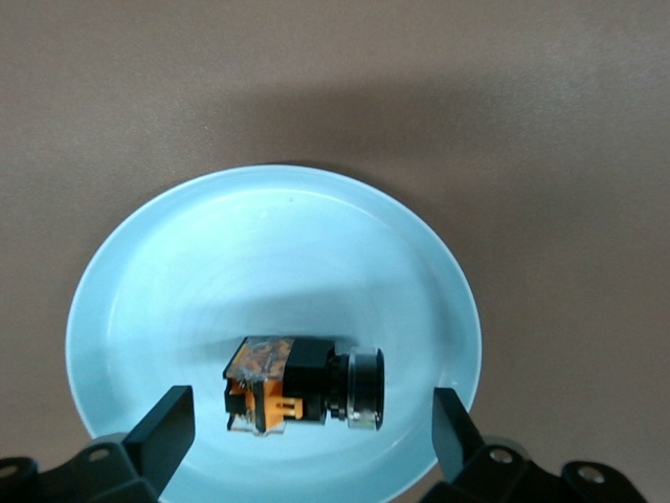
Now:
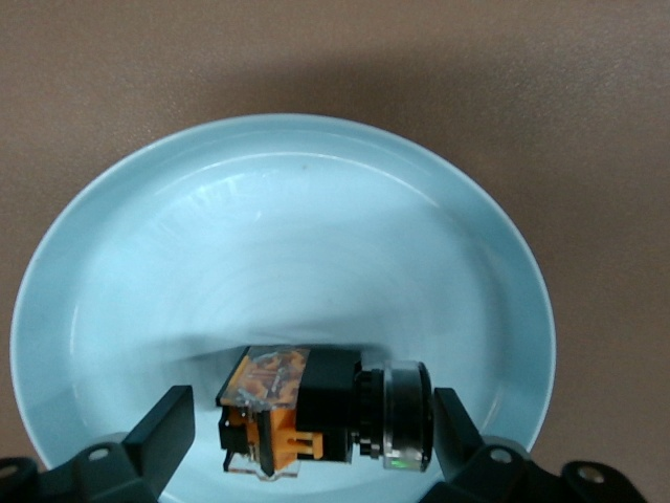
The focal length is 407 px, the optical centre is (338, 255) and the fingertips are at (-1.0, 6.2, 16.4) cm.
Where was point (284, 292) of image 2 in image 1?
[274, 295]
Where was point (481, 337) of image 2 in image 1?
[427, 331]
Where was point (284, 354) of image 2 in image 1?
[274, 343]
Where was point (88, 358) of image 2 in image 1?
[120, 346]
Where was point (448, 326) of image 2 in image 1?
[402, 322]
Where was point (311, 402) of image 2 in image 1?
[294, 376]
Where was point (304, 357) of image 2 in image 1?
[289, 345]
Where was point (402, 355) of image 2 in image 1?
[367, 344]
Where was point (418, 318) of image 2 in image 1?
[379, 315]
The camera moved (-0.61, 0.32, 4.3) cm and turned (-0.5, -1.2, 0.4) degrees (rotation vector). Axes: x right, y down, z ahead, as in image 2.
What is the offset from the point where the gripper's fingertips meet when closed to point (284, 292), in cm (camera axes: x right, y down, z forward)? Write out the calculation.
Same point in image 1: (274, 295)
Lens distortion: small
Without the rotation = (274, 295) rotated by (0.5, 1.2, -0.4) degrees = (283, 292)
Disparity in x = 283 - 284 = -1 px, too small to triangulate
Estimated depth: about 14.5 cm
Right of the camera = (x - centre x) * depth / focal length = (284 - 338) * 14.5 / 407 = -1.9 cm
Down from the camera = (y - centre y) * depth / focal length = (292 - 255) * 14.5 / 407 = 1.3 cm
From the fingertips = (right, down, depth) - fingertips = (-1.9, 1.3, 14.5) - (-1.0, 6.2, 16.4) = (-0.9, -4.9, -1.9) cm
Would closing now pinch that exact spot? no
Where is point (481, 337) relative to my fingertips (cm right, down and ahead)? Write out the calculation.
Same point in image 1: (427, 331)
Lens distortion: small
Without the rotation = (427, 331) rotated by (0.5, 1.2, -0.4) degrees = (436, 327)
Disparity in x = 436 - 481 = -45 px
Pixels from centre = 436 - 338 = 98 px
Depth = (focal length * move right - pixels from centre * move ahead) / disparity = (407 * (-0.61) - 98 * 4.3) / (-45) = (-248.27 - 421.4) / (-45) = -669.67 / (-45) = 14.9 cm
Right of the camera = (x - centre x) * depth / focal length = (481 - 338) * 14.9 / 407 = 5.2 cm
Down from the camera = (y - centre y) * depth / focal length = (337 - 255) * 14.9 / 407 = 3.0 cm
From the fingertips = (right, down, depth) - fingertips = (5.2, 3.0, 14.9) - (-1.0, 6.2, 16.4) = (6.2, -3.2, -1.5) cm
Would closing now pinch that exact spot? no
